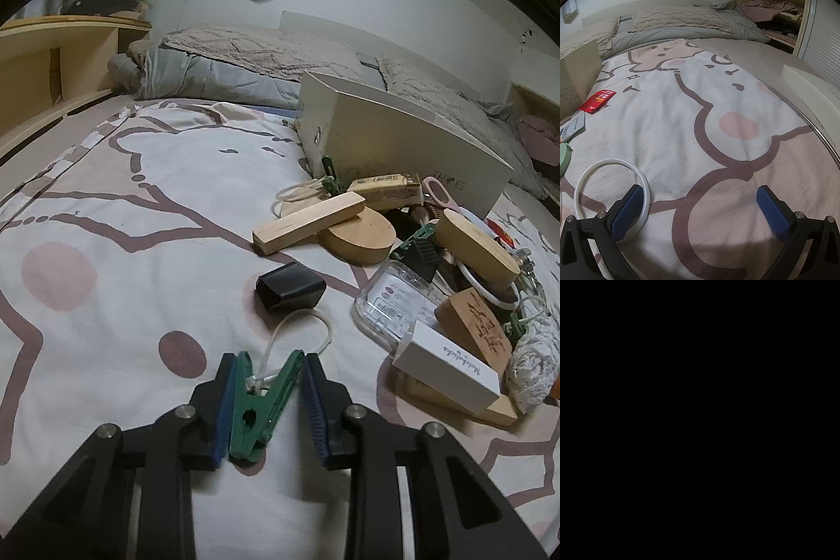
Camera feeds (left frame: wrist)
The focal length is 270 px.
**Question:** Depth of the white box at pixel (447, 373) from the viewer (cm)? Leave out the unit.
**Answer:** 10.5

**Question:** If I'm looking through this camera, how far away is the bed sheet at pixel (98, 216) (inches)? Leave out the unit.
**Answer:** 6.3

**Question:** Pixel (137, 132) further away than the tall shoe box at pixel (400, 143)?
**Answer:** Yes.

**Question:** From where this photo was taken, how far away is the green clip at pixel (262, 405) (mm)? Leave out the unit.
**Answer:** 96

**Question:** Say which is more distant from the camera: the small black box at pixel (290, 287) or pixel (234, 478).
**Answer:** small black box at pixel (290, 287)

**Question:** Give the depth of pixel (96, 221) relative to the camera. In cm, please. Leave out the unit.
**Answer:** 15.6

